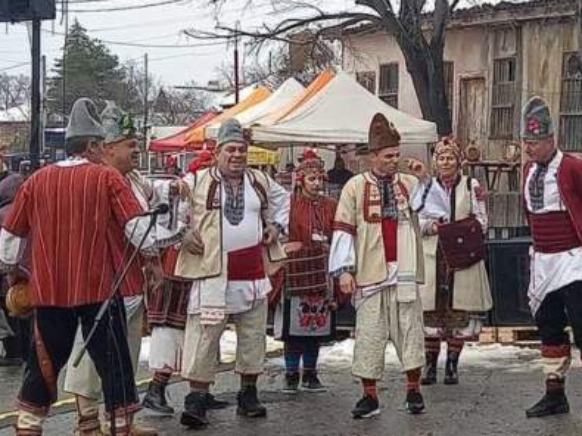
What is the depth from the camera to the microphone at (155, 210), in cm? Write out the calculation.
Opposite edges: (136, 216), (170, 206)
Actual span across the view ≈ 18.5 cm
Span in pixels = sqrt((170 - 136)^2 + (216 - 206)^2) = 35 px
Focal length ≈ 1270 px
Distance from the camera = focal length * actual span / span in pixels = 1270 * 18.5 / 35 = 671.3 cm
